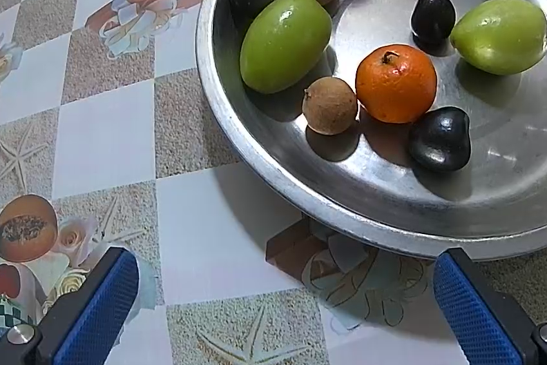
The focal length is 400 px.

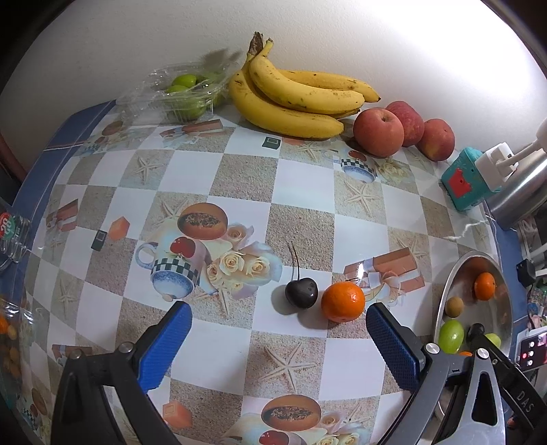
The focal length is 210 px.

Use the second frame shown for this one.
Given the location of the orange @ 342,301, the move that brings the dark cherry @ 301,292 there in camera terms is 1.2 inches to the right, 0.2 inches down and 0.5 inches back.
